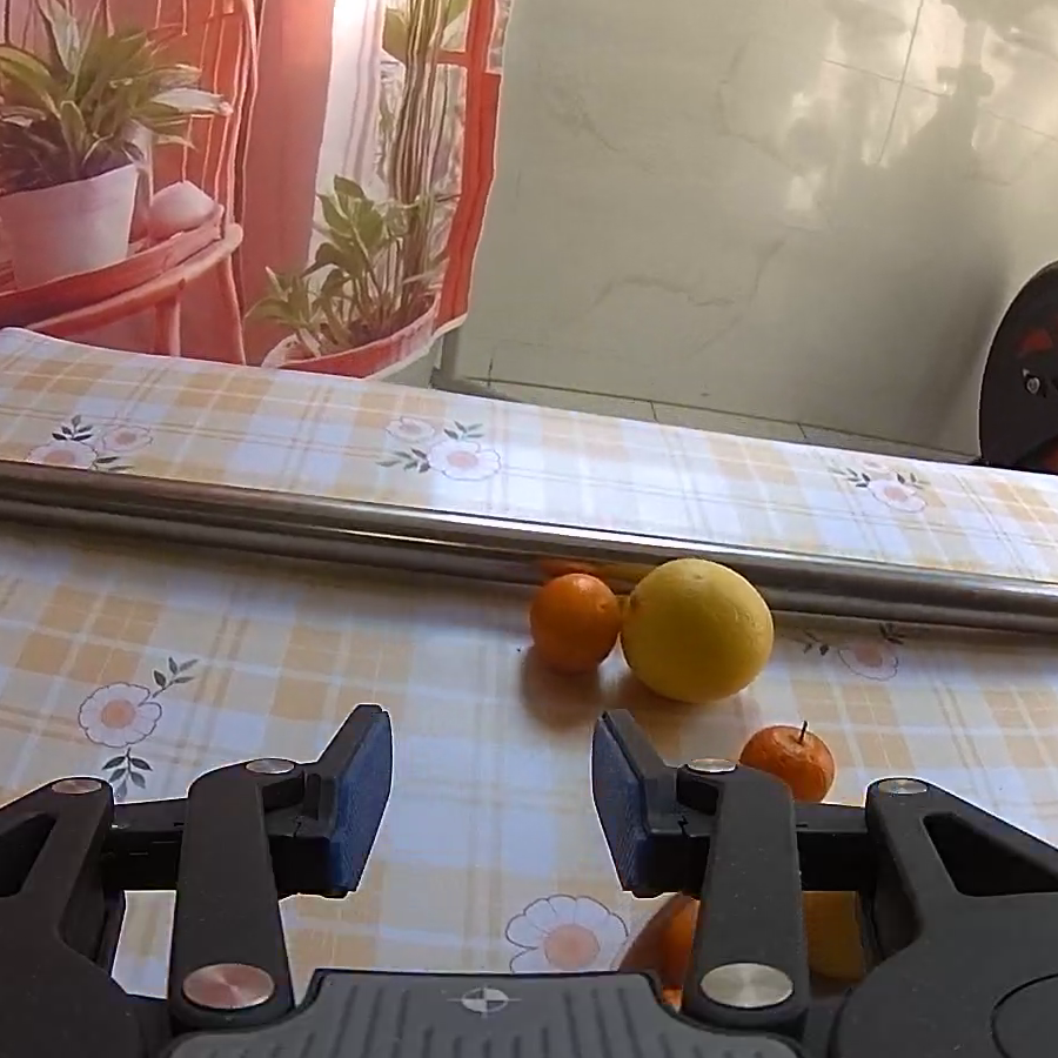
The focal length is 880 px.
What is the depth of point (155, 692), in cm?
30.8
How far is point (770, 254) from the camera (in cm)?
140.2
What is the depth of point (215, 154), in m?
0.744
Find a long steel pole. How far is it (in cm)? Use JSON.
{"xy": [408, 538], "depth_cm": 37.0}
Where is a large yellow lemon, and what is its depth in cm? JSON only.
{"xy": [695, 629], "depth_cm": 31.6}
